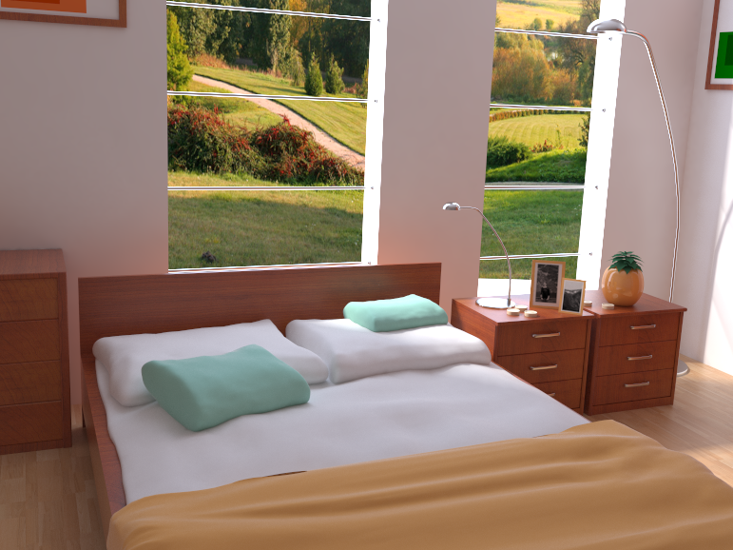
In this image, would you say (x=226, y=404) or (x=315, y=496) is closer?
(x=315, y=496)

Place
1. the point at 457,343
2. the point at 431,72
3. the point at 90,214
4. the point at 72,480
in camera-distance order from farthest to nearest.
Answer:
the point at 431,72
the point at 90,214
the point at 457,343
the point at 72,480

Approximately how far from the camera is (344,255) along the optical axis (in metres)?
5.83

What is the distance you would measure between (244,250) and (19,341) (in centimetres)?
284

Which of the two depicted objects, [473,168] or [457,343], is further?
[473,168]

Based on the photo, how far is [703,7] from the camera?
403 cm

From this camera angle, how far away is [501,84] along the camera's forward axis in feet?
18.8

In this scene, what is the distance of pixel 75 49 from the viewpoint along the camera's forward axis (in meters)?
3.07

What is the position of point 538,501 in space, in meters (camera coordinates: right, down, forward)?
(0.40, 0.52, 1.95)

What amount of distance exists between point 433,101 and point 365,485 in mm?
2059

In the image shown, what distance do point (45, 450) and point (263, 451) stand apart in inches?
42.8

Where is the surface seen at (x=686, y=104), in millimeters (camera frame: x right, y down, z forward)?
(1590, -847, 4120)

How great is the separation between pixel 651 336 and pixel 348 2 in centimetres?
314

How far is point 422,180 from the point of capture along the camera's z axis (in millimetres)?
3684

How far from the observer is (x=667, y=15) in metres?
3.97

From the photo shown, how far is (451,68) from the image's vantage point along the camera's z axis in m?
3.62

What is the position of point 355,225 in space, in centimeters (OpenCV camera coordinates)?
(-8, -34, 580)

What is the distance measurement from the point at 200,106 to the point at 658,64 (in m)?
2.78

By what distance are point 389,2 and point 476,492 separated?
2197mm

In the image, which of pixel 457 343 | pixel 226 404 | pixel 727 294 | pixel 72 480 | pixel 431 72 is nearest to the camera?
pixel 226 404

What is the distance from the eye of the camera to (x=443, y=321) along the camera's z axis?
316 centimetres

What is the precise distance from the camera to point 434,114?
11.9 feet

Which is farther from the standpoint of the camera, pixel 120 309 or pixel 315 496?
pixel 120 309
